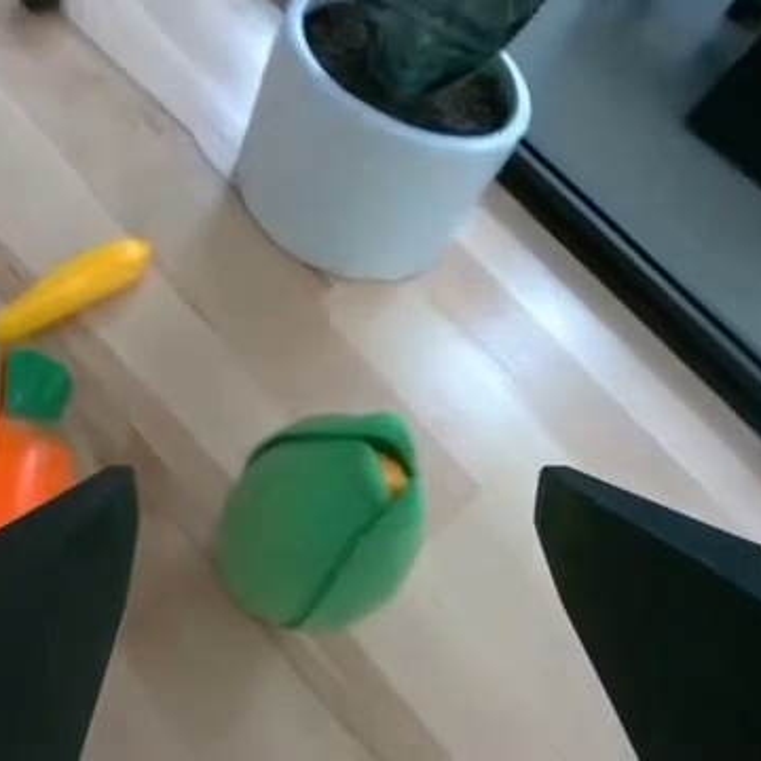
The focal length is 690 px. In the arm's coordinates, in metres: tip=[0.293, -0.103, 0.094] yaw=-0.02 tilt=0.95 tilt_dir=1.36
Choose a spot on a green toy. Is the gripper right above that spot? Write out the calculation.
Green toy: pixel (322, 525)
Spot straight below the gripper: (261, 603)
Error right in the picture ~ 0.006 m
Error up in the picture ~ 0.009 m
Picture right, in the arm's axes = (cos(yaw), sin(yaw)) = (cos(-0.02), sin(-0.02)) = (1.000, -0.020)
Picture up, in the arm's axes = (-sin(yaw), cos(yaw)) = (0.020, 1.000)
Move = error right * picture right + error up * picture up = 0.006 * (1.000, -0.020) + 0.009 * (0.020, 1.000) = (0.006, 0.009) m
Goal = tip + move = (0.293, -0.103) + (0.006, 0.009) = (0.299, -0.094) m
Distance to move = sqrt(0.006**2 + 0.009**2) = 0.011 m
Lined up (within 0.02 m)? 0.011 < 0.02, so yes
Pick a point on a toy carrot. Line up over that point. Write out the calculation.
Toy carrot: pixel (3, 463)
Spot straight below the gripper: (261, 603)
Error right in the picture ~ -0.066 m
Error up in the picture ~ 0.029 m
Picture right, in the arm's axes = (cos(yaw), sin(yaw)) = (cos(-0.02), sin(-0.02)) = (1.000, -0.020)
Picture up, in the arm's axes = (-sin(yaw), cos(yaw)) = (0.020, 1.000)
Move = error right * picture right + error up * picture up = -0.066 * (1.000, -0.020) + 0.029 * (0.020, 1.000) = (-0.065, 0.030) m
Goal = tip + move = (0.293, -0.103) + (-0.065, 0.030) = (0.228, -0.073) m
Distance to move = sqrt((-0.065)**2 + 0.030**2) = 0.072 m
Lined up before moving (within 0.02 m)? 0.072 >= 0.02, so no
